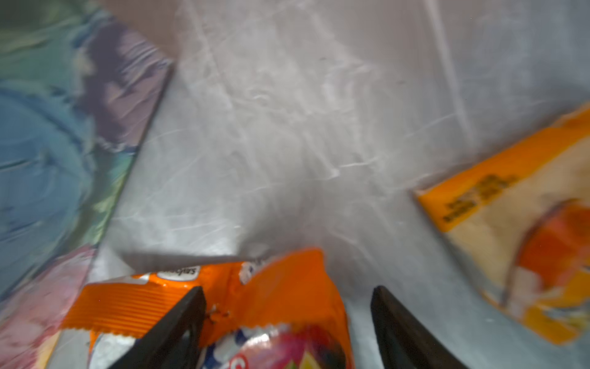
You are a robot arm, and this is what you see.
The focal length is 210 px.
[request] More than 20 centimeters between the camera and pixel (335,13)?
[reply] no
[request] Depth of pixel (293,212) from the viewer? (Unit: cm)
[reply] It's 11 centimeters away.
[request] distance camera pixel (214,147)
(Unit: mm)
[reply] Pixel (214,147) sits about 117 millimeters away.
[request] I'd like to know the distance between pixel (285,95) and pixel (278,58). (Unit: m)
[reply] approx 0.02 meters
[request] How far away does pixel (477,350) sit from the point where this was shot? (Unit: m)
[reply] Close to 0.10 meters.
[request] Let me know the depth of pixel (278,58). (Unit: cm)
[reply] About 11 centimeters from the camera.
